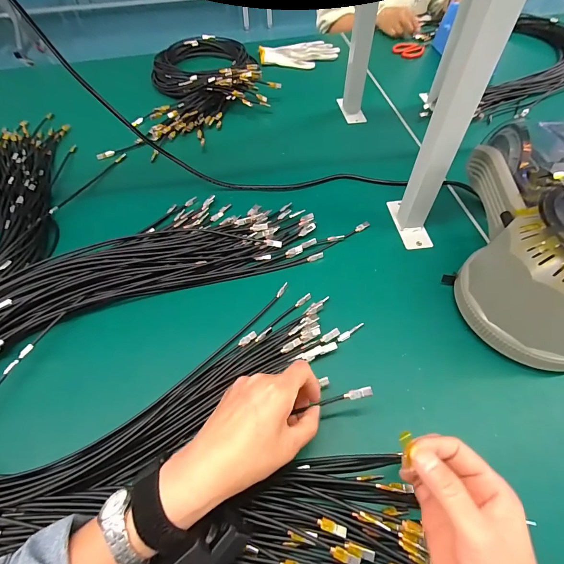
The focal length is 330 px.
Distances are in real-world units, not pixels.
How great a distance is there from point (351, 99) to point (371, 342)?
0.510 m

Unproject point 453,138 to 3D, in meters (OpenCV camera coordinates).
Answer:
(0.191, -0.160, 0.365)

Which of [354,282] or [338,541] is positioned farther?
[354,282]

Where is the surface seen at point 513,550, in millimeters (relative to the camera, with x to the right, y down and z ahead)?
(136, 157, 192)

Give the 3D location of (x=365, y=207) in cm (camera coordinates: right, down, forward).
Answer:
(13.1, -11.6, 51.1)

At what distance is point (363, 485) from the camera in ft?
0.968

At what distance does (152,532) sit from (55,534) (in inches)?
2.86

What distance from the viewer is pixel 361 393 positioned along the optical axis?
0.977ft

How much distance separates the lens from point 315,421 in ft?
0.916

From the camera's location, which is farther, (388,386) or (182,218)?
(182,218)

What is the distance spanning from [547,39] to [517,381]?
1000mm

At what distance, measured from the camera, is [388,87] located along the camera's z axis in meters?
0.765

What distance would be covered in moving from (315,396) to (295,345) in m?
0.082

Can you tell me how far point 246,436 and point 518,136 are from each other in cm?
47.2

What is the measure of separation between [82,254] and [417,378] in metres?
0.459

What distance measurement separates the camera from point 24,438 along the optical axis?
372mm

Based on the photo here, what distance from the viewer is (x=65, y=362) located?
403mm

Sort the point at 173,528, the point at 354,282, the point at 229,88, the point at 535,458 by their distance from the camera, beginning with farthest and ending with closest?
1. the point at 229,88
2. the point at 354,282
3. the point at 535,458
4. the point at 173,528

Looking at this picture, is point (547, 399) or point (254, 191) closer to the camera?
point (547, 399)

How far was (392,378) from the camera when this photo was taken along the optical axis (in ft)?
1.180

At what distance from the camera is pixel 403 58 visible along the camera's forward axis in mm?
838

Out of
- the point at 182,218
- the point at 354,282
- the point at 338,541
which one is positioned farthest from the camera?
the point at 182,218

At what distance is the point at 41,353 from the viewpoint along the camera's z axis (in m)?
0.388
